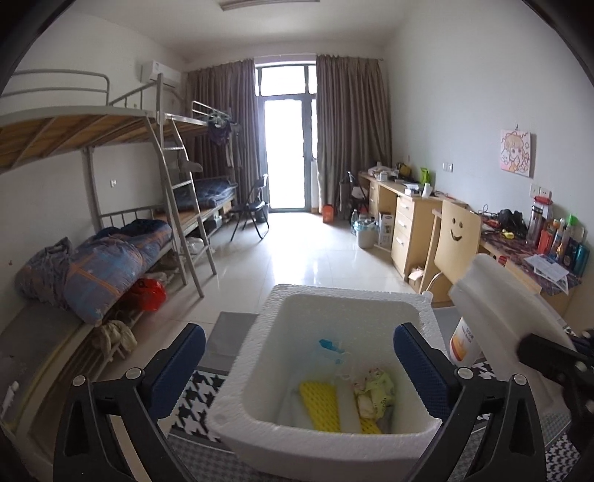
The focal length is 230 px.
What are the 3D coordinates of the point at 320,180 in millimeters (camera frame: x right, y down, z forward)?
(343, -1210, 3395)

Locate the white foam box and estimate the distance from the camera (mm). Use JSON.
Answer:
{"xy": [345, 438], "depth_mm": 101}

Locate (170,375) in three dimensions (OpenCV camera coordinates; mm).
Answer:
(-51, 47, 72)

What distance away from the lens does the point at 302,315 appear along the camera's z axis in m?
0.24

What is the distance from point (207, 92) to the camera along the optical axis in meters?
2.78

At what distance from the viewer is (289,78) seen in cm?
285.2

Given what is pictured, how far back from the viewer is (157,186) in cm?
270.9

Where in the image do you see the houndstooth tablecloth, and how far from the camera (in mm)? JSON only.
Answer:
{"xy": [193, 393], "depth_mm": 271}

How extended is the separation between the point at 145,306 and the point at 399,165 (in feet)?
10.45

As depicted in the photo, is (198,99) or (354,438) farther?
(198,99)

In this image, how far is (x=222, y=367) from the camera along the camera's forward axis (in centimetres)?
32.3

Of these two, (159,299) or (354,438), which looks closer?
(354,438)

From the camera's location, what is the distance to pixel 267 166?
137.60 inches

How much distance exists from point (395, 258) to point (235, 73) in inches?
140.38

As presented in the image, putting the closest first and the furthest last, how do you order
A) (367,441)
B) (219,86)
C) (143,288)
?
(367,441)
(143,288)
(219,86)

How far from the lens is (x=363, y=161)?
10.766 ft

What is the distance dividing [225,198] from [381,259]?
7.129ft

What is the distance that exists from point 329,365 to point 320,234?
2699mm

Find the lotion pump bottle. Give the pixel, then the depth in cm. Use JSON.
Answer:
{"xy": [462, 343], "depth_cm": 27.9}

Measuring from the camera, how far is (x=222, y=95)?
2791 mm
